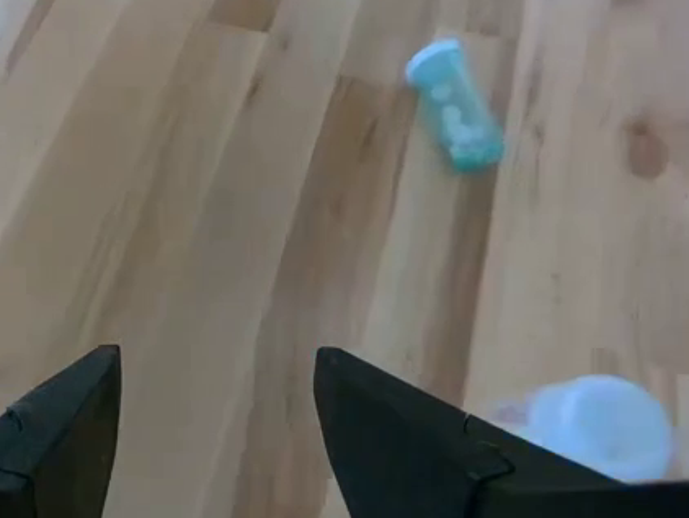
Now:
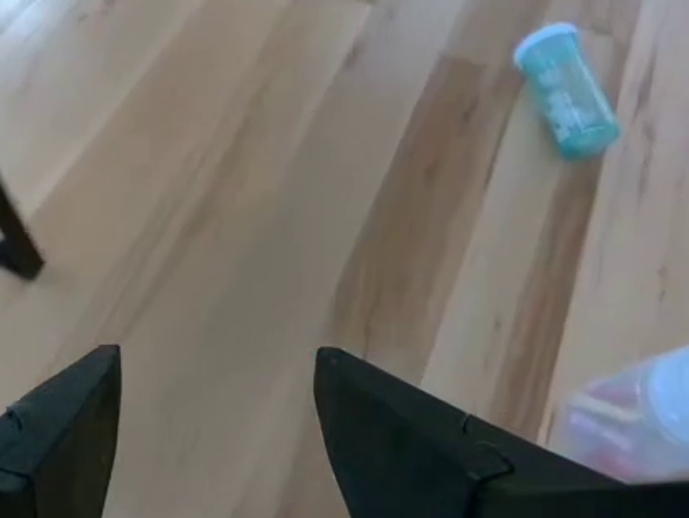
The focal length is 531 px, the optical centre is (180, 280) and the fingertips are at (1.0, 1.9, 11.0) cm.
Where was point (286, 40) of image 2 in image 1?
[188, 81]
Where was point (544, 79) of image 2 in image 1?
[436, 95]
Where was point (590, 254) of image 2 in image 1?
[490, 268]
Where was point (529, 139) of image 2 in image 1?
[428, 157]
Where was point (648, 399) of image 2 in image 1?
[533, 427]
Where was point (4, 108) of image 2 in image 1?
out of view
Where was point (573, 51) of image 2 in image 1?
[459, 69]
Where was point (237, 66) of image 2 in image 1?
[143, 117]
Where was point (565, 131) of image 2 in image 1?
[458, 148]
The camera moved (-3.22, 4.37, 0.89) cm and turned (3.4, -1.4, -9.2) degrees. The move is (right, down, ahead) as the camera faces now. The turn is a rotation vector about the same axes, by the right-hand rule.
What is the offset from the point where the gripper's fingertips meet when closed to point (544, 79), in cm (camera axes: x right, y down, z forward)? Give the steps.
In image 1: (436, 95)
Lens distortion: small
With the camera's turn undone = (436, 95) rotated by (-3.4, 1.4, 9.2) degrees = (472, 171)
Shift in y = 171 - 79 = 92 px
Pixels from centre = 171 - 280 = -109 px
Depth = (focal length * move down - pixels from centre * move ahead) / shift = (531 * 4.37 - (-109) * 0.89) / 92 = (2320.47 - (-97.01)) / 92 = 2417.48 / 92 = 26.3 cm
Right of the camera: about 18.3 cm
Down from the camera: about -10.1 cm
Offset = (right, down, depth) - fingertips = (18.3, -10.1, 26.3) - (1.0, 1.9, 11.0) = (17.3, -12.0, 15.3) cm
Between the fingers? no
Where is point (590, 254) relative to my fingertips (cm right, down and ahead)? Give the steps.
In image 1: (490, 268)
Lens distortion: small
With the camera's turn undone = (490, 268) rotated by (-3.4, 1.4, 9.2) degrees = (504, 351)
Shift in y = 351 - 254 = 97 px
Pixels from centre = 351 - 280 = 71 px
Depth = (focal length * move down - pixels from centre * move ahead) / shift = (531 * 4.37 - 71 * 0.89) / 97 = (2320.47 - 63.19) / 97 = 2257.28 / 97 = 23.3 cm
Right of the camera: about 18.3 cm
Down from the camera: about -1.2 cm
Offset = (right, down, depth) - fingertips = (18.3, -1.2, 23.3) - (1.0, 1.9, 11.0) = (17.3, -3.1, 12.3) cm
Between the fingers? no
